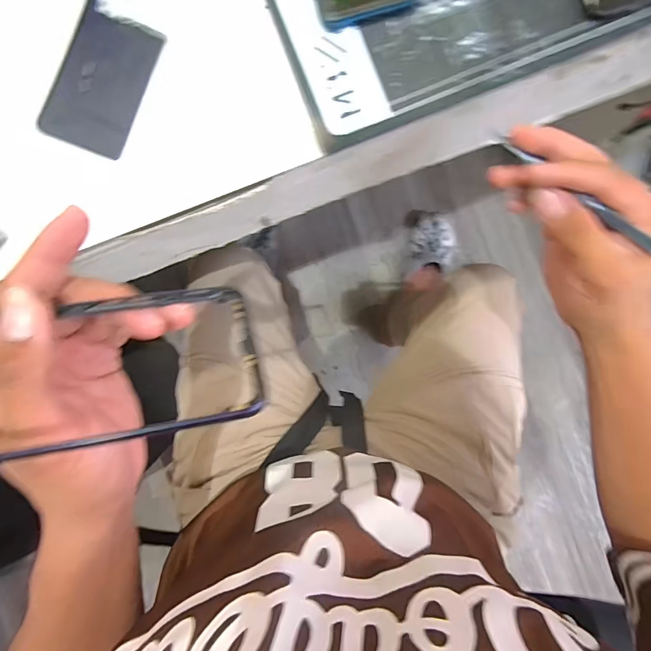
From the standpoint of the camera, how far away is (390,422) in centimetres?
51.7

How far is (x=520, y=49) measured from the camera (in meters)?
0.294

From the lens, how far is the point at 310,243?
1073 mm

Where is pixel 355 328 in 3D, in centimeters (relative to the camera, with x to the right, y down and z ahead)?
(7.4, 0.9, 108.3)

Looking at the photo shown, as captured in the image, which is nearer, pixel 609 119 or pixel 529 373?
pixel 609 119

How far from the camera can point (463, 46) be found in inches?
11.51

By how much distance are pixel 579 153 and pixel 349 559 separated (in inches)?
11.63

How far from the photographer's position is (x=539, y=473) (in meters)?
1.097

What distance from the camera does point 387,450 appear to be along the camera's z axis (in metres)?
0.497

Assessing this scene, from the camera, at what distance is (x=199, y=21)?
11.39 inches

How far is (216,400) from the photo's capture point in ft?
1.621

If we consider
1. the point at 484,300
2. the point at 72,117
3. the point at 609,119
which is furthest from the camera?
the point at 609,119

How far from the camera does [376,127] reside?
296 millimetres

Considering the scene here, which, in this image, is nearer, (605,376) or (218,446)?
(605,376)

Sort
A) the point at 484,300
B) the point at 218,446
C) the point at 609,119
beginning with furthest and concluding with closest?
the point at 609,119 → the point at 484,300 → the point at 218,446

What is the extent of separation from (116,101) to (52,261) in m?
0.187

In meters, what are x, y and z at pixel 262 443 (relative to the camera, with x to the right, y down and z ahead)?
(-0.079, 0.144, 0.490)

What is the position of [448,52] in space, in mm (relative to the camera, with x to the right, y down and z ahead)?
(85, -192, 292)

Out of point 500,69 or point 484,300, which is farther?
point 484,300

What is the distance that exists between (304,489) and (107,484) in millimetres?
208

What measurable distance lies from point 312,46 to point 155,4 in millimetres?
117

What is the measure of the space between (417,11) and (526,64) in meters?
0.086

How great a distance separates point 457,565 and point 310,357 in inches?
32.71
